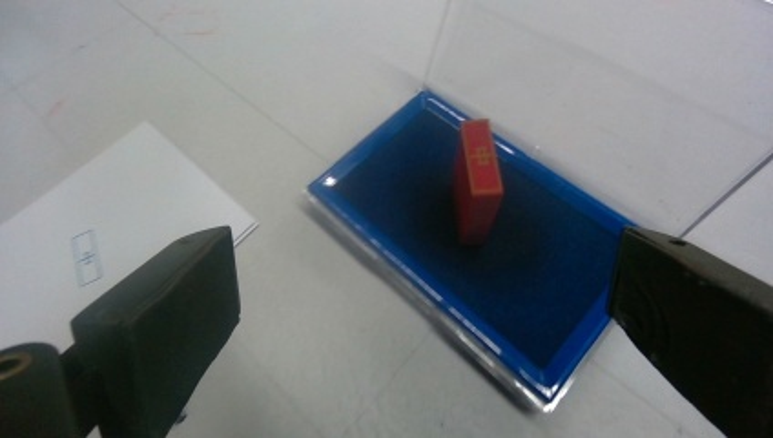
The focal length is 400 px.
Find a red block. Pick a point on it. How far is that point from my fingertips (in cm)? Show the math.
Where the fingertips would meet: at (416, 249), depth ~ 11.2 cm
Red block: at (478, 190), depth ~ 13.3 cm
Ahead = object depth - fingertip depth = 13.3 - 11.2 = 2.1 cm
Right of the fingertips ~ 2.2 cm
Down from the fingertips ~ -1.8 cm
Total distance = sqrt(ahead**2 + right**2 + down**2) = sqrt(2.1**2 + 2.2**2 + (-1.8)**2) = 3.5 cm
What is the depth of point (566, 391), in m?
0.153
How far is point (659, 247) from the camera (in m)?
0.077
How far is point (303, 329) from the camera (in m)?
0.171
